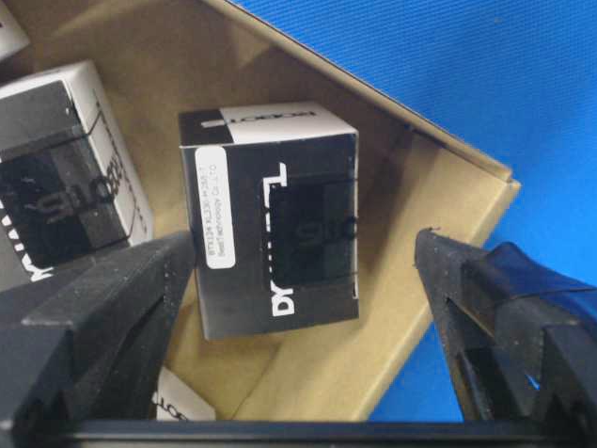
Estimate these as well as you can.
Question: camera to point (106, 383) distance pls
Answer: about 12.0 cm

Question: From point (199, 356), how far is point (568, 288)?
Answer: about 16.4 cm

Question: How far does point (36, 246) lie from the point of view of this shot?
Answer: about 15.6 cm

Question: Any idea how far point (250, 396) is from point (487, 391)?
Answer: about 14.6 cm

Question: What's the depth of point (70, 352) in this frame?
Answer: about 8.9 cm

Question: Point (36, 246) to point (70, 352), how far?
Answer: about 7.7 cm

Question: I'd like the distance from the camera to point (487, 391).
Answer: about 11.9 cm

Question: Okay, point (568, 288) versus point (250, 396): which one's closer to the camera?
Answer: point (568, 288)

